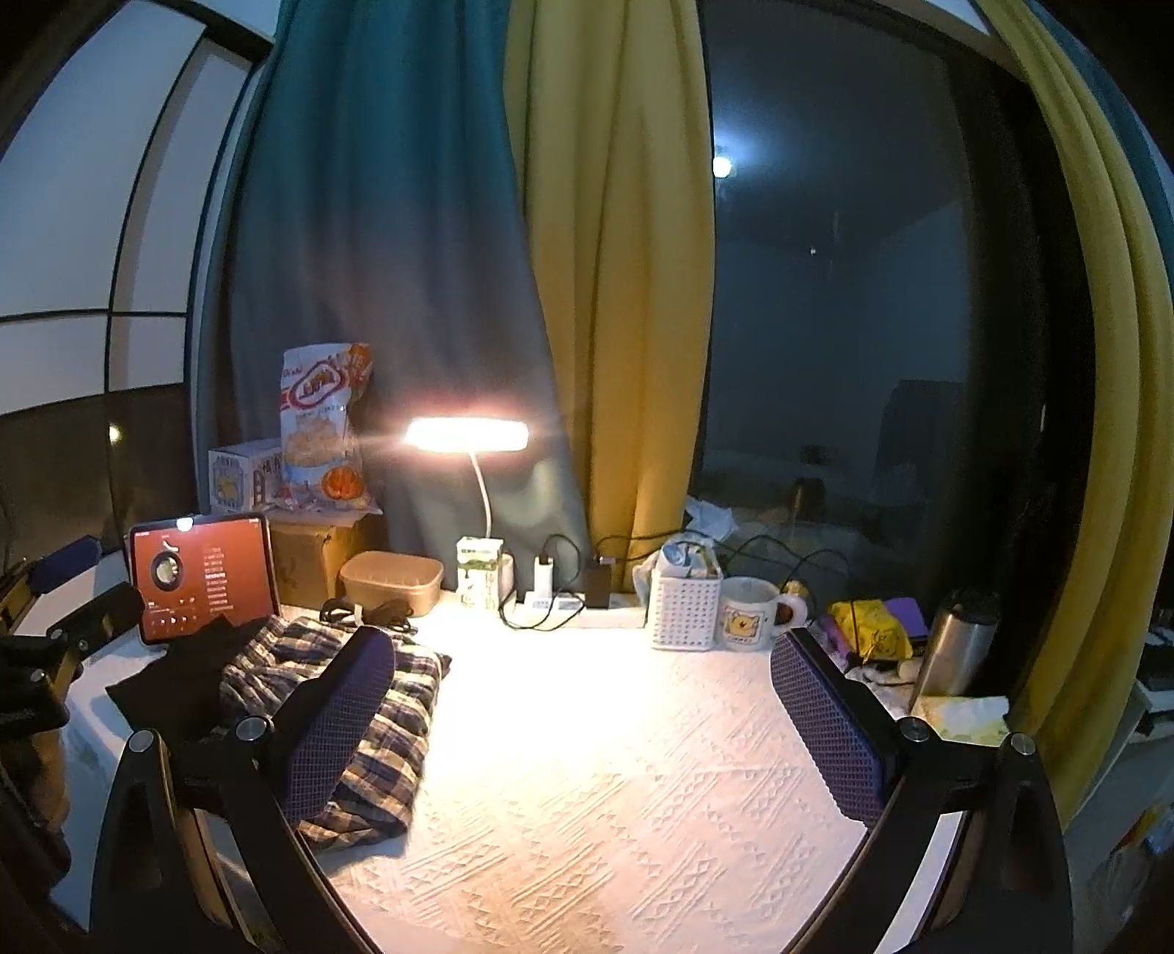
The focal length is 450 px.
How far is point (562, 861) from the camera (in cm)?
28.7
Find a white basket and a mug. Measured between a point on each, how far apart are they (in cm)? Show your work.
White basket: pixel (682, 607), depth ≈ 60.5 cm
Mug: pixel (748, 607), depth ≈ 59.9 cm
Offset across the image ≈ 9.6 cm
Depth offset = 60.5 - 59.9 = 0.6 cm
Straight-line distance = √(offset across the image² + depth offset²) = √(9.6² + 0.6²) = 9.6 cm
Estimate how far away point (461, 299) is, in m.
0.588
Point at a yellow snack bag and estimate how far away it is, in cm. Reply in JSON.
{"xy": [878, 634], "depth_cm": 51.0}
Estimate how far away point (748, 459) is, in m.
0.760
